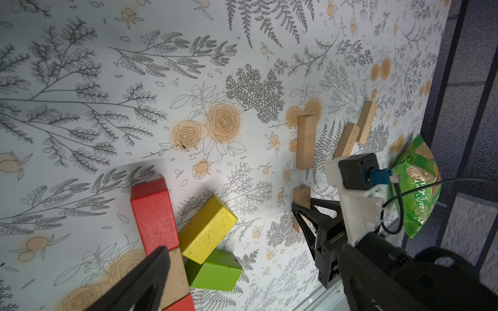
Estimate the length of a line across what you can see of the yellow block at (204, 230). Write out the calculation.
Physical size ≈ 4.0 cm
Endpoints: (191, 219), (219, 242)
Apparent size = √((219 - 191)² + (242 - 219)²) = 36 px
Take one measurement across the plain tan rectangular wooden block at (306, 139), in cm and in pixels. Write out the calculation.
Physical size ≈ 7.5 cm
Endpoints: (305, 169), (307, 115)
Apparent size = √((307 - 305)² + (169 - 115)²) = 54 px
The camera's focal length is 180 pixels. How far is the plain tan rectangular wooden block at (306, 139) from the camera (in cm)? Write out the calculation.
Distance from the camera = focal length · physical size / apparent size = 180 · 7.5 / 54 = 25.0 cm
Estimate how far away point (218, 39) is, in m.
0.174
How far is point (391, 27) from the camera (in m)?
0.327
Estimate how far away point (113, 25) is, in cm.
13.2
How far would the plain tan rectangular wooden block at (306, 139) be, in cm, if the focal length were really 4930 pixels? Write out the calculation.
Distance from the camera = focal length · physical size / apparent size = 4930 · 7.5 / 54 = 684.7 cm
